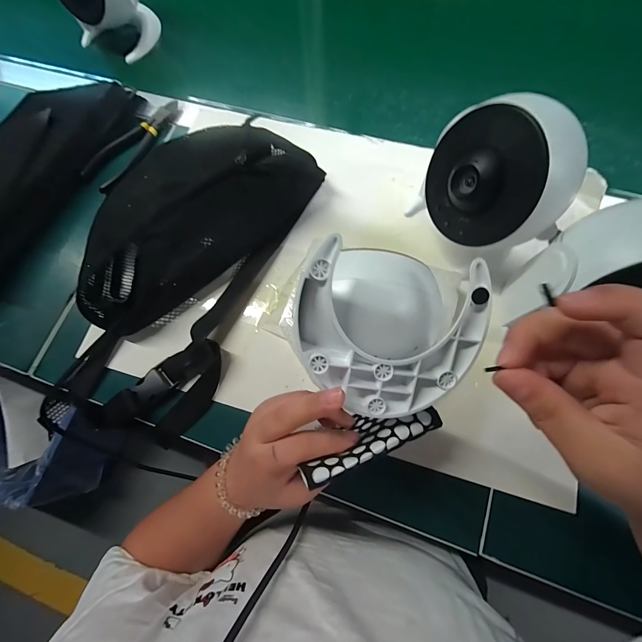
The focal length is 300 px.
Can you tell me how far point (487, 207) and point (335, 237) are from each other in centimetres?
16.0

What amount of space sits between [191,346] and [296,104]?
32.04 inches

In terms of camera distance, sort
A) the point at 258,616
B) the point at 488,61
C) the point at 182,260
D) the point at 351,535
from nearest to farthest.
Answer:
the point at 258,616, the point at 351,535, the point at 182,260, the point at 488,61

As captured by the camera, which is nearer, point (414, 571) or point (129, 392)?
point (414, 571)

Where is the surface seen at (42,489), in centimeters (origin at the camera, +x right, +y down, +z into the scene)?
(-70.5, 42.6, 76.7)

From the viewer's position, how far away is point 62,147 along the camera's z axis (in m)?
0.361

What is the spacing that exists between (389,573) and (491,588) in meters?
0.305

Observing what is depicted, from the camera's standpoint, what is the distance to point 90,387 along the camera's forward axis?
1.022 feet

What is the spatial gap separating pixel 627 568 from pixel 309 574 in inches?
9.53

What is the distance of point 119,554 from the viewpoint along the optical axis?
27.7cm

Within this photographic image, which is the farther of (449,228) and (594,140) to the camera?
(594,140)

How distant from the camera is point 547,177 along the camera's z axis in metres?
0.209

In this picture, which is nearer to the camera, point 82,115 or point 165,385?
point 165,385

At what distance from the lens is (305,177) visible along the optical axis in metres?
0.325

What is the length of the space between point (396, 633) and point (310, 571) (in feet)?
0.222

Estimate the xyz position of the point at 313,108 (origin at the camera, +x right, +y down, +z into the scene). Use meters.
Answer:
(-0.021, -0.604, 0.860)

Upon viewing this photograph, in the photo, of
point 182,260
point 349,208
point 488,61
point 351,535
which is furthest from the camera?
point 488,61

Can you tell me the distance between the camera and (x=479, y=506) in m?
0.269

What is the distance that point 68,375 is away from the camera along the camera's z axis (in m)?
0.310

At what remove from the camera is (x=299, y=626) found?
0.197 metres

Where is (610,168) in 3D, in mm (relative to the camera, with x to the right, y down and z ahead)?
(347, -182, 363)

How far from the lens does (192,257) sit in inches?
12.29

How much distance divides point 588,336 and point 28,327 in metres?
0.485
